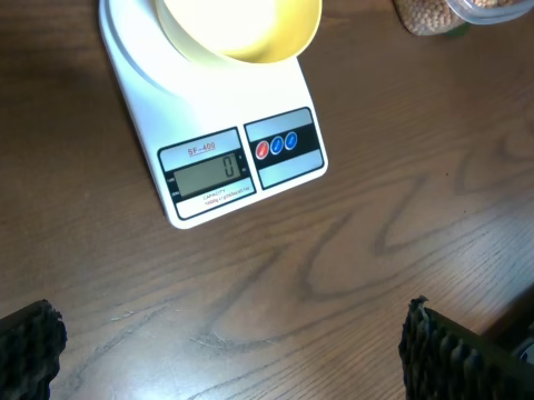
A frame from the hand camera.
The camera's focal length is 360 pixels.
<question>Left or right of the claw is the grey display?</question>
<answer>Left</answer>
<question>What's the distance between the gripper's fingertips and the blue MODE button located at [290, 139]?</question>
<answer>23.3 cm</answer>
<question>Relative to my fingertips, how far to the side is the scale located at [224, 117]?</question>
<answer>Left by 0.9 cm</answer>
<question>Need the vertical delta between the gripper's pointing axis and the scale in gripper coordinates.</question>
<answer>Up by 0.6 cm</answer>
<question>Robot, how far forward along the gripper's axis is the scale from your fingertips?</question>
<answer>21.0 cm</answer>
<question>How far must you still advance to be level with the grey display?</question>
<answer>18.9 cm</answer>
